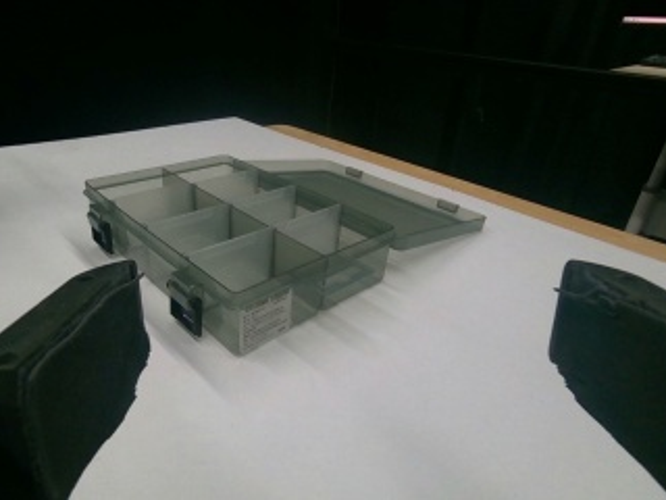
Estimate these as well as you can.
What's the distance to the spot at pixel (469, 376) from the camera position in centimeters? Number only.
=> 24.5
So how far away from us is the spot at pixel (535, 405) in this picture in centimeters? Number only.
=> 23.3
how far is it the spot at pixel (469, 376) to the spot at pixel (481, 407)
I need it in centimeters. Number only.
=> 2.1
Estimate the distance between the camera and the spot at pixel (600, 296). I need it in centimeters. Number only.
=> 7.6
